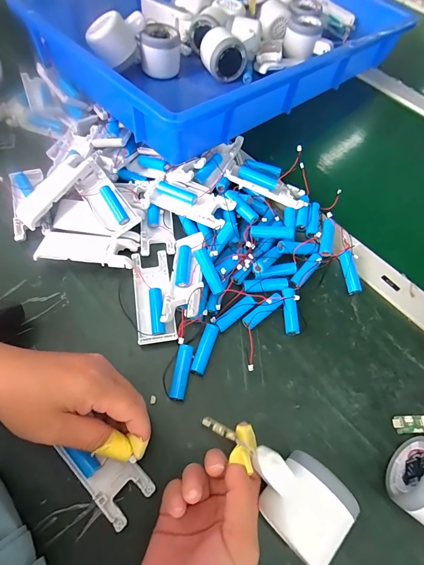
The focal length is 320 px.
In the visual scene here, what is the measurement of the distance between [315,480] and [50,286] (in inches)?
12.13

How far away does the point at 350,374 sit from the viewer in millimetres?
334

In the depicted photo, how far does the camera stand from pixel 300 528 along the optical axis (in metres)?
0.23

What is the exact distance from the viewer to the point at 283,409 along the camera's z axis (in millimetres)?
314

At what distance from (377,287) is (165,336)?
0.818 ft

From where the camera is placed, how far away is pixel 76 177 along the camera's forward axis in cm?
36.2

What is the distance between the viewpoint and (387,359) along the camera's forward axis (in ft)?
1.12

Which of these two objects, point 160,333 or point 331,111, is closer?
point 160,333

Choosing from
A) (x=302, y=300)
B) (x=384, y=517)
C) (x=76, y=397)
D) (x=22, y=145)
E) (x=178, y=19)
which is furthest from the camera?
(x=178, y=19)

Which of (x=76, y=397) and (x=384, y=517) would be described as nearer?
(x=76, y=397)

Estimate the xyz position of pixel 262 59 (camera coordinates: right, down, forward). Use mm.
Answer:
(78, -345, 486)

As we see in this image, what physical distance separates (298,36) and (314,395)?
568 mm

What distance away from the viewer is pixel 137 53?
1.518 feet

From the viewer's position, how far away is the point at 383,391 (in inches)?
12.90

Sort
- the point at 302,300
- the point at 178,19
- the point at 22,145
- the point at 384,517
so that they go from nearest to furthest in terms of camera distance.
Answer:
1. the point at 384,517
2. the point at 302,300
3. the point at 22,145
4. the point at 178,19

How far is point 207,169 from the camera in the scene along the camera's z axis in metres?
0.40

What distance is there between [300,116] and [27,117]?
0.40 meters

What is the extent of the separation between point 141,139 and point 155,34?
0.20 m

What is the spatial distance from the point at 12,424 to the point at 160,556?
0.14m

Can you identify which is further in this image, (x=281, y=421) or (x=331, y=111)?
(x=331, y=111)

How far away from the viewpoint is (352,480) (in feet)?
0.95

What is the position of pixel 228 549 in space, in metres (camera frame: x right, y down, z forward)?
(0.010, 0.162, 0.200)

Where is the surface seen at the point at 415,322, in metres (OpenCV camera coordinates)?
(0.227, 0.044, 0.363)
